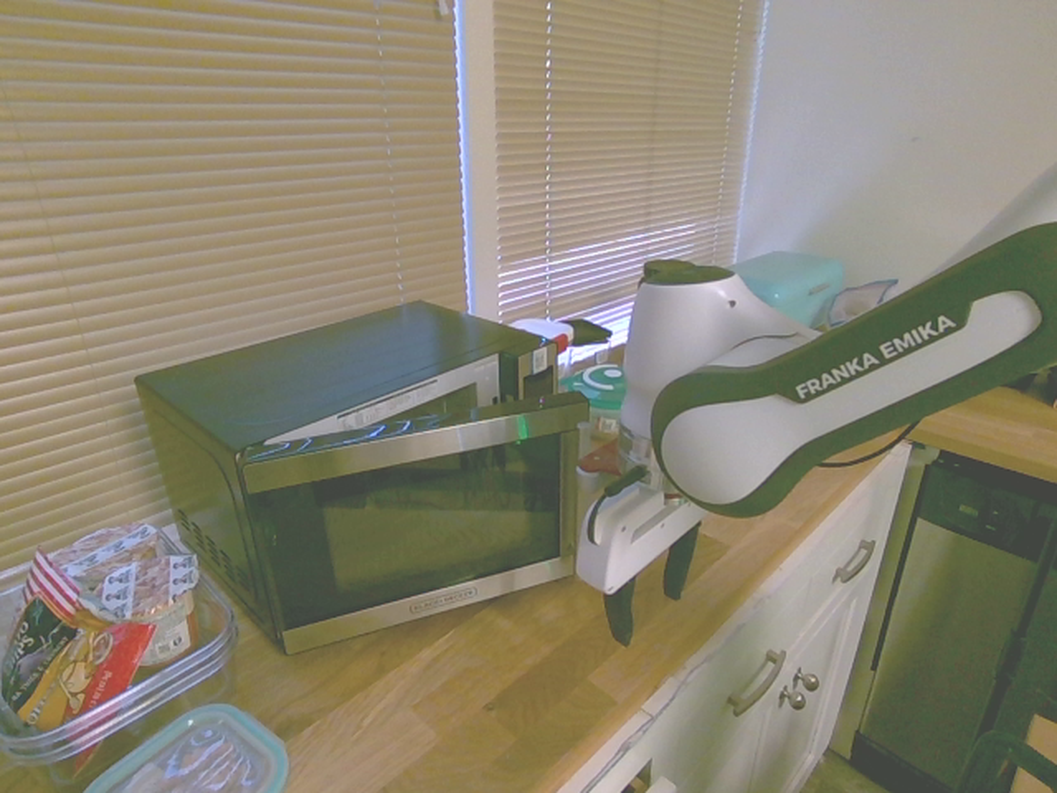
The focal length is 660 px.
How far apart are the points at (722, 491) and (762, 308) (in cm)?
15.4
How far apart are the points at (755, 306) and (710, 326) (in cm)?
3.4
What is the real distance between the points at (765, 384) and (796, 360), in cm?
2.1
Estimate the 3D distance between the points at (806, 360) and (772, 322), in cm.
11.5
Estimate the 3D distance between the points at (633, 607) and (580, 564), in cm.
9.0
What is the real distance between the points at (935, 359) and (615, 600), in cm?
35.5
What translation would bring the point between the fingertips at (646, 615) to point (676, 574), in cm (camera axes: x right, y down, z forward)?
3.2, -3.8, 1.0
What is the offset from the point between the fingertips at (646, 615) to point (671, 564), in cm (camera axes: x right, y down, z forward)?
2.7, -4.8, 1.1
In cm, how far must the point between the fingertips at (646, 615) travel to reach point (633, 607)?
6.6
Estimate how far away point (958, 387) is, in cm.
32.8
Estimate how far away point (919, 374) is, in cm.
33.5
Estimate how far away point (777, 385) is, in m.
0.374
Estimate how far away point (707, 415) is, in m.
0.397
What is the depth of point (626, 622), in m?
0.597
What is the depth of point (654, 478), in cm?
54.0
